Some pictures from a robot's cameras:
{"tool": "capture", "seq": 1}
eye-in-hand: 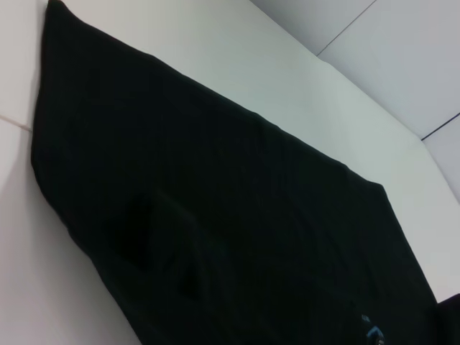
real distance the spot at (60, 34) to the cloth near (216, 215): 8 inches.
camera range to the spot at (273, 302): 13 inches.
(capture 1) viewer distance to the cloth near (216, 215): 14 inches.
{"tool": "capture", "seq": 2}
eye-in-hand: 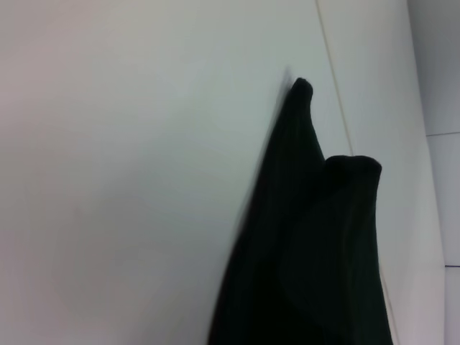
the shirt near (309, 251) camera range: 9 inches.
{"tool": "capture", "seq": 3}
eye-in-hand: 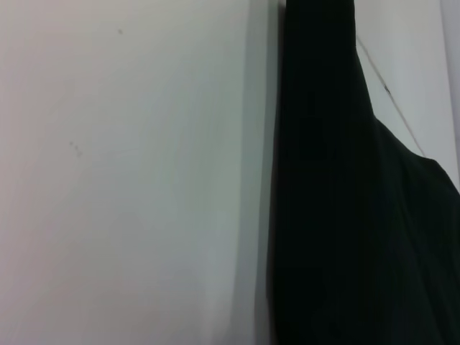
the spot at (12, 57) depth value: 5 inches.
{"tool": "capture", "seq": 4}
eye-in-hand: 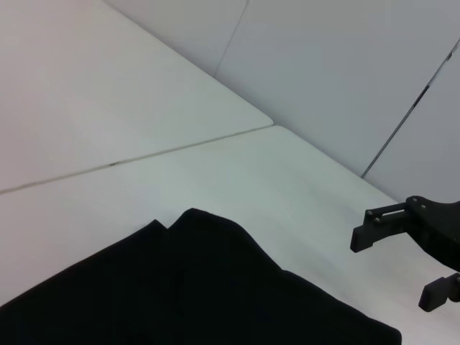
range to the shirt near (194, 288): 15 inches.
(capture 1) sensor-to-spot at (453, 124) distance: 42 inches.
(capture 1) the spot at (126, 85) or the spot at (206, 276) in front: The spot at (206, 276).
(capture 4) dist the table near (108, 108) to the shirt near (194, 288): 12 inches.
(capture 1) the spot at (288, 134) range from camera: 22 inches.
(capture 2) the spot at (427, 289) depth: 30 inches.
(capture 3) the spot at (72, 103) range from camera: 5 inches.
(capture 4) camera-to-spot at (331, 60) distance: 32 inches.
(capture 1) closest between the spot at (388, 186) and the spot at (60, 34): The spot at (60, 34).
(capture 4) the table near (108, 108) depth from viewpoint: 23 inches.
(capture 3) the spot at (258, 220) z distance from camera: 8 inches.
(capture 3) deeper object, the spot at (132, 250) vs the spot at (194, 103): The spot at (194, 103).
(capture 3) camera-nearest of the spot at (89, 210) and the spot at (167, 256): The spot at (89, 210).
